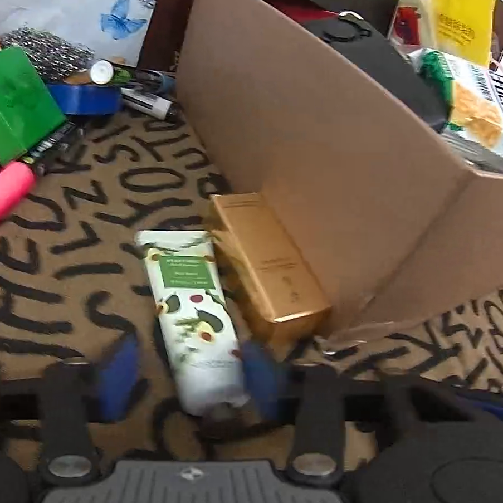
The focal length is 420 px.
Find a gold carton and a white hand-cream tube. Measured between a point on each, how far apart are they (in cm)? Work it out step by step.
Gold carton: pixel (270, 269), depth: about 19.1 cm
White hand-cream tube: pixel (195, 313), depth: about 17.3 cm
Offset in the image plane: about 3.9 cm
Depth offset = 19.1 - 17.3 = 1.8 cm
Total distance = sqrt(offset in the image plane^2 + depth offset^2) = sqrt(3.9^2 + 1.8^2) = 4.3 cm
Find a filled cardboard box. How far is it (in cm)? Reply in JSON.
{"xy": [337, 157], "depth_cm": 17.0}
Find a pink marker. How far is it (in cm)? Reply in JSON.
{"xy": [0, 196], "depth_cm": 19.2}
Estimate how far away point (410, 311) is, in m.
0.19
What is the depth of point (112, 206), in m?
0.22
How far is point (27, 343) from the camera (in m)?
0.15
